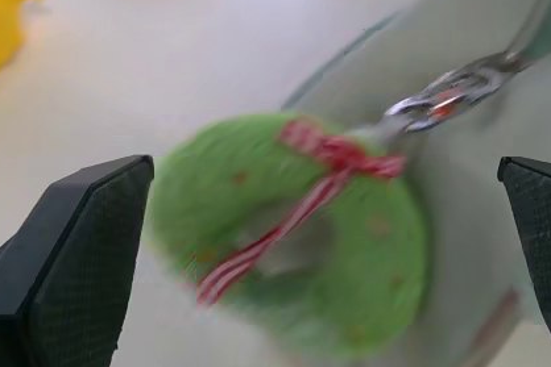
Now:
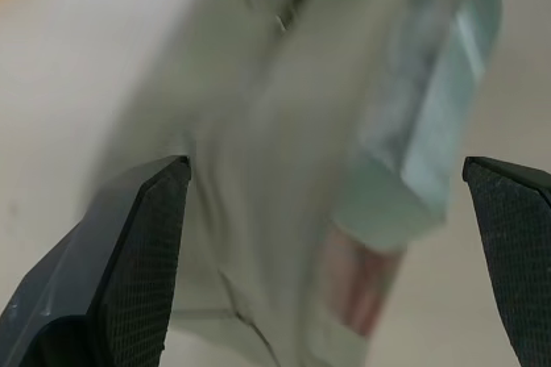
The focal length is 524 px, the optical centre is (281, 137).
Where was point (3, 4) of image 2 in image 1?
out of view
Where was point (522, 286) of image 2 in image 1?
on the gripper
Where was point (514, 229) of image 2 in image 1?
on the gripper
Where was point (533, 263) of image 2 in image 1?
on the gripper
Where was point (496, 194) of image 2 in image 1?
on the gripper
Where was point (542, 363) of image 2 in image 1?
on the gripper
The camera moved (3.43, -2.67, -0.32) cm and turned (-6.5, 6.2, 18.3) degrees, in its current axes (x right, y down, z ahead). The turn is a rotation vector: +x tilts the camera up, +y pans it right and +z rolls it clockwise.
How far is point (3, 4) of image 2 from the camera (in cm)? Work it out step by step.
Match in image 1: out of view, so can't triangulate
Estimated depth ≈ 43.1 cm
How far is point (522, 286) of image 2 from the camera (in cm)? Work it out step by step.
Match in image 1: it moves with the camera, so can't triangulate
Estimated depth ≈ 8.2 cm
